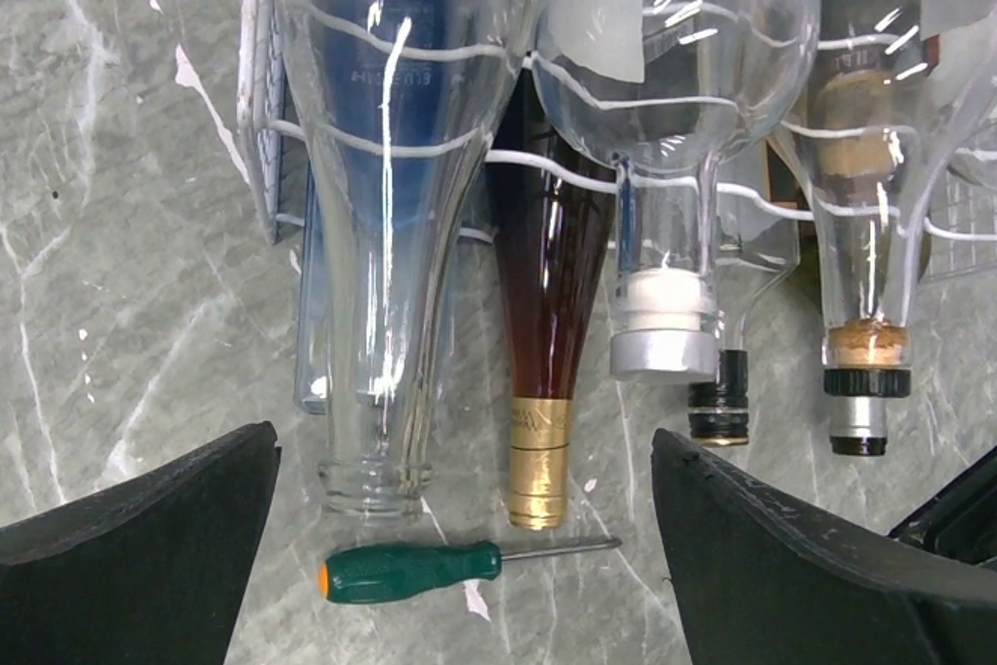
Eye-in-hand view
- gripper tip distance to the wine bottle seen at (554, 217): 181 mm
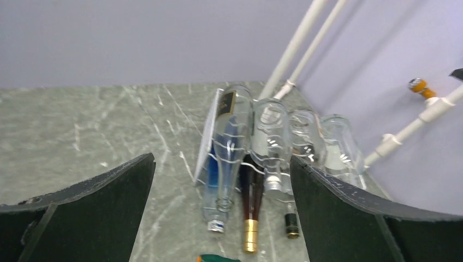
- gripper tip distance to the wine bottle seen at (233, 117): 337 mm
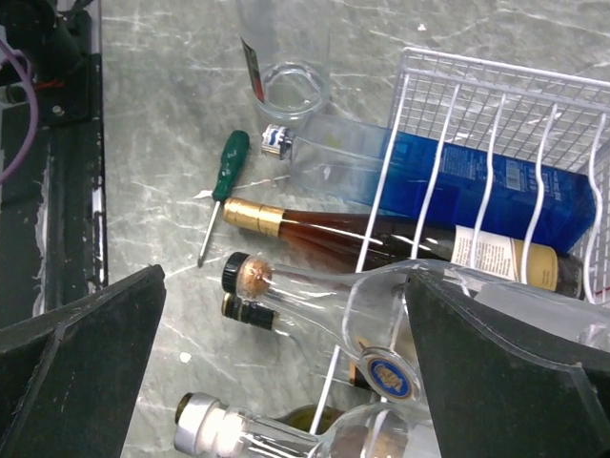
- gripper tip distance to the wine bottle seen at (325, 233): 243 mm
